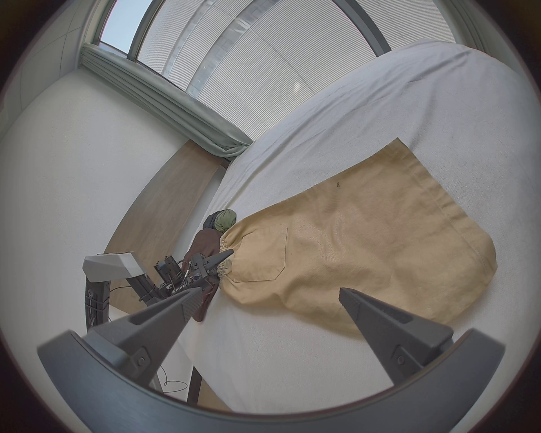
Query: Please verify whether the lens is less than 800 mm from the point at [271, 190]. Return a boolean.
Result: true
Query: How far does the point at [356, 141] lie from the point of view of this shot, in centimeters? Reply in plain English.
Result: Measured from the camera, the point at [356, 141] is 29.1 cm away.
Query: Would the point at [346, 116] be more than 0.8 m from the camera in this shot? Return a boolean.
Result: false
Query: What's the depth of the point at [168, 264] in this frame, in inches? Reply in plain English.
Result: Seen from the camera, the point at [168, 264] lies at a depth of 12.1 in.
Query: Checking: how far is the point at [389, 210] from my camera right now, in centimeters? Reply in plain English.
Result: The estimated depth of the point at [389, 210] from the camera is 17.1 cm.
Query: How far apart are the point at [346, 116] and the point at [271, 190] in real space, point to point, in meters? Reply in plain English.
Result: The segment joining the point at [346, 116] and the point at [271, 190] has a length of 0.343 m.
